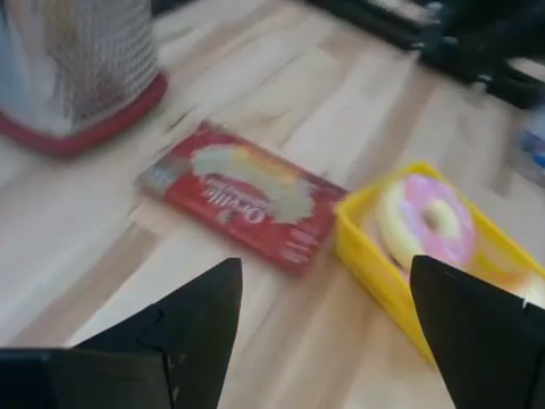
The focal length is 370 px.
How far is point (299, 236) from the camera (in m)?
0.32
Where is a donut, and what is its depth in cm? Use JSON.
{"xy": [422, 215], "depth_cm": 29.0}
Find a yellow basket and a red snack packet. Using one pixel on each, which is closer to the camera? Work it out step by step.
Yellow basket: at (501, 256), depth: about 30.1 cm
Red snack packet: at (263, 200), depth: about 33.5 cm
Compare the depths: 30.1 < 33.5
Answer: yellow basket
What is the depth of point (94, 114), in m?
0.31
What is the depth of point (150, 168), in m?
0.32
